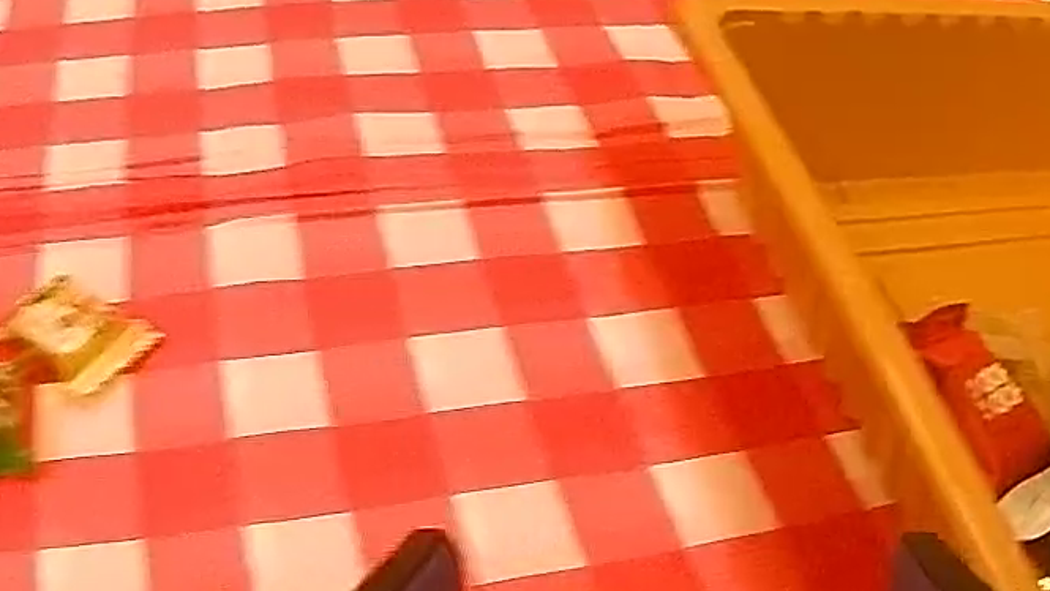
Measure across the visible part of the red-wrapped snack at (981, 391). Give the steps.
Actual size ≈ 5.4 cm
Edge pixels: (934, 310), (1029, 473)
Size in pixels = √((1029 - 934)² + (473 - 310)²) = 189 px
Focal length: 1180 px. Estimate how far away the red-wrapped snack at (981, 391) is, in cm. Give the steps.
Depth = focal length × actual size / size in pixels = 1180 × 5.4 / 189 = 33.7 cm
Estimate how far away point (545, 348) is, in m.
0.343
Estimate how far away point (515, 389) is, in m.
0.330
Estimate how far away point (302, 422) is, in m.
0.306
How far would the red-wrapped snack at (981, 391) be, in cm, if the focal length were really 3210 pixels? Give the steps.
Depth = focal length × actual size / size in pixels = 3210 × 5.4 / 189 = 91.7 cm
